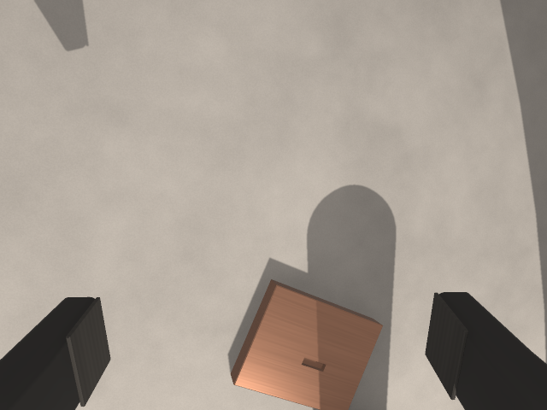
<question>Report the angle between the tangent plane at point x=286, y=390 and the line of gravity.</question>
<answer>90 degrees</answer>
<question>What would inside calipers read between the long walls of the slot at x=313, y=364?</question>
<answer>5 mm</answer>
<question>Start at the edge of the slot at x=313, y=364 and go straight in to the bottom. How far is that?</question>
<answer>4 mm</answer>
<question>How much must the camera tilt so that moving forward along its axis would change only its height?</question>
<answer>16 degrees</answer>
